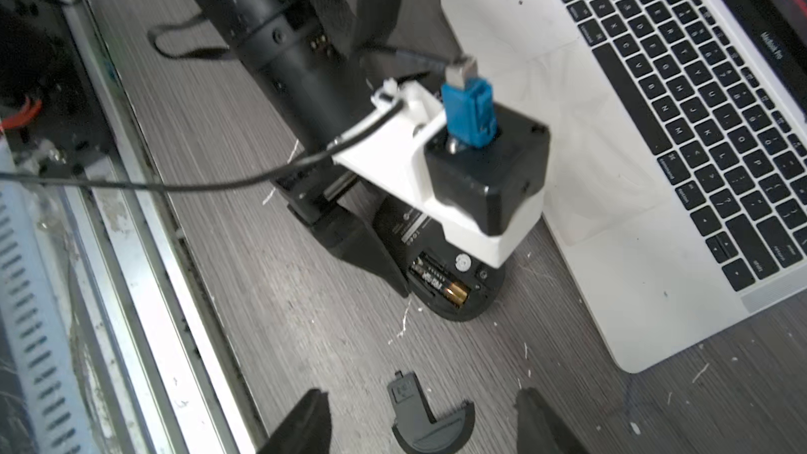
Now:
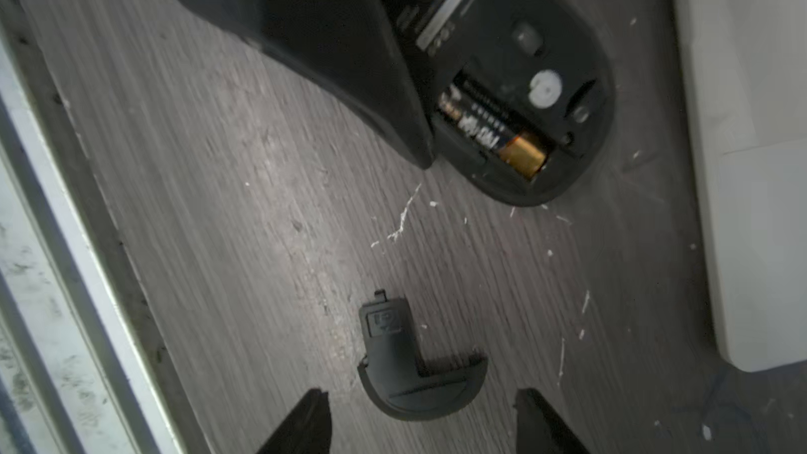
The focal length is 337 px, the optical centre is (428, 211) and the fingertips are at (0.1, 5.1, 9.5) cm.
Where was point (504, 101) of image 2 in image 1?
[444, 266]
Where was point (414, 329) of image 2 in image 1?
[423, 392]
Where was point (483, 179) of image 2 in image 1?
[433, 305]
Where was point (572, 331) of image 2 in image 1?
[523, 372]
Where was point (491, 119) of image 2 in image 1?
[438, 275]
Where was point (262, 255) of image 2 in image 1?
[325, 363]
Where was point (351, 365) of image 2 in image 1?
[387, 427]
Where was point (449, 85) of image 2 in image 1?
[417, 257]
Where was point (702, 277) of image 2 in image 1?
[590, 318]
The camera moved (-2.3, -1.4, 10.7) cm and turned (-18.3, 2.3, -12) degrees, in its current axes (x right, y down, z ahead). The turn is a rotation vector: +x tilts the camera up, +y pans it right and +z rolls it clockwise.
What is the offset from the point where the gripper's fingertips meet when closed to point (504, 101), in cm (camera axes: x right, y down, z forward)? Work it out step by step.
Same point in image 1: (444, 266)
Lens distortion: small
Corrected for the turn = (444, 266) rotated by (18.3, -2.3, 12) degrees = (430, 159)
Shift in x = 430 − 504 = -74 px
Pixels from centre = 430 − 428 = 2 px
Depth = (focal length × move right − pixels from centre × move ahead) / shift = (337 × (-2.3) − 2 × 10.7) / (-74) = (-775.1 − 21.4) / (-74) = -796.5 / (-74) = 10.8 cm
Right of the camera ≈ 2.4 cm
Down from the camera ≈ -3.3 cm
Offset = (right, down, depth) − fingertips = (2.4, -3.3, 10.8) − (0.1, 5.1, 9.5) = (2.3, -8.4, 1.3) cm
Between the fingers? no
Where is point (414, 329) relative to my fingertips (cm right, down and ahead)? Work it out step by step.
Same point in image 1: (423, 392)
Lens distortion: small, but non-square pixels can throw off triangulation
Depth ≈ 14.7 cm
Right of the camera ≈ -0.6 cm
Down from the camera ≈ 4.8 cm
Offset = (right, down, depth) − fingertips = (-0.6, 4.8, 14.7) − (0.1, 5.1, 9.5) = (-0.7, -0.3, 5.2) cm
Between the fingers? no
